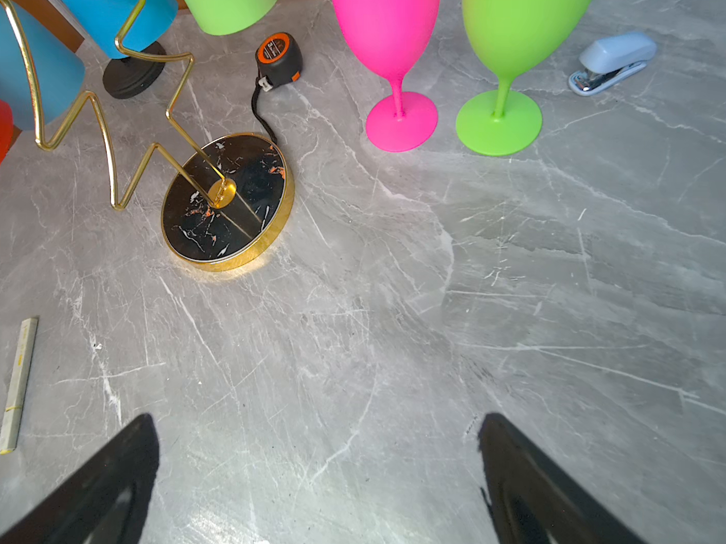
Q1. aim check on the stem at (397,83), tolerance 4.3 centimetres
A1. No.

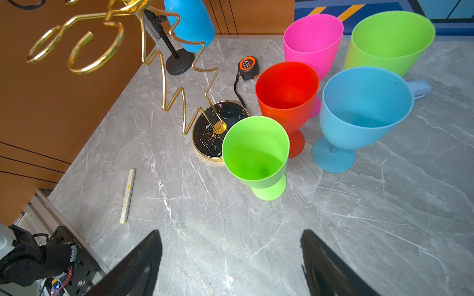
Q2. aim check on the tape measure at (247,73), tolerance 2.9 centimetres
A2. No.

